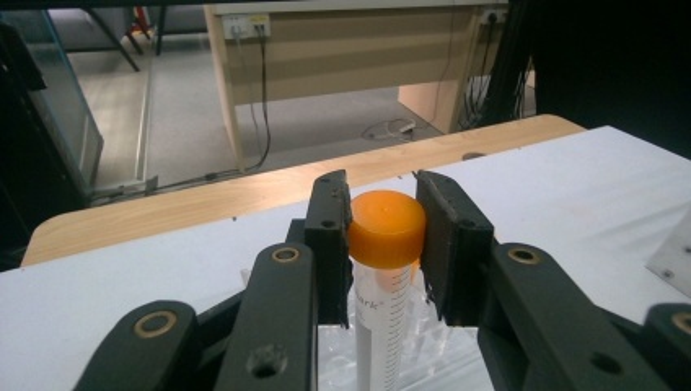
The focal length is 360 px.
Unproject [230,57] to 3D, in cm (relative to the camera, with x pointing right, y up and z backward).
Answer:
(-44.1, 53.2, -136.0)

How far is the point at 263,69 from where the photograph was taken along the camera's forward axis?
1.416m

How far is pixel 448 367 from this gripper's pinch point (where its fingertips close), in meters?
0.189

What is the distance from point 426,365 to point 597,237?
24.5cm

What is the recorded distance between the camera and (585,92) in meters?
1.211

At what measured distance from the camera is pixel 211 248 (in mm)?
332

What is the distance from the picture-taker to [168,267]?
311mm

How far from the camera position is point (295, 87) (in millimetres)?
1521

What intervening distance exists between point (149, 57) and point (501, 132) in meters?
3.448

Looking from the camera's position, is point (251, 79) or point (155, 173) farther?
point (155, 173)

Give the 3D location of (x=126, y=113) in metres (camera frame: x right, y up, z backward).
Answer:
(-1.353, 0.510, -2.174)

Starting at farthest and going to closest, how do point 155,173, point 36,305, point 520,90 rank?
point 155,173 → point 520,90 → point 36,305

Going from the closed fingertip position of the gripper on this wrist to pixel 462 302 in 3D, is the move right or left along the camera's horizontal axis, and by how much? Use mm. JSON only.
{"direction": "right", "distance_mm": 17}

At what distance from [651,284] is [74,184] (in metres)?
1.497

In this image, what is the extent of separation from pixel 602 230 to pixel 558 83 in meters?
1.174

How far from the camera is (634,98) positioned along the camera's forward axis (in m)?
1.058

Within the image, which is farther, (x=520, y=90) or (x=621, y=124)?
(x=520, y=90)

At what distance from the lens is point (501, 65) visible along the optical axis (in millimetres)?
1422

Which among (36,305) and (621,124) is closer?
(36,305)

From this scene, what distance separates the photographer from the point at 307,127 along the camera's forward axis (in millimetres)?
2094

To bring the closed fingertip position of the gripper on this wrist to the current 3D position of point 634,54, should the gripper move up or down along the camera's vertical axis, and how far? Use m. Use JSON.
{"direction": "up", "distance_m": 0.414}

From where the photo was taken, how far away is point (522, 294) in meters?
0.060

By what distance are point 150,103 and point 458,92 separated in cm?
192.8

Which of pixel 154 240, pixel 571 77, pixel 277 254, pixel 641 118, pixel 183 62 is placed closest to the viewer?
pixel 277 254

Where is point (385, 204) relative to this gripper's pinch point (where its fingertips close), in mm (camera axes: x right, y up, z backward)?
(2, -1, 9)

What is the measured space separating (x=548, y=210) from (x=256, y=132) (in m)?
1.793

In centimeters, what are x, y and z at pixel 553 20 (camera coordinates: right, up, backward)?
(74.8, 62.9, -126.0)
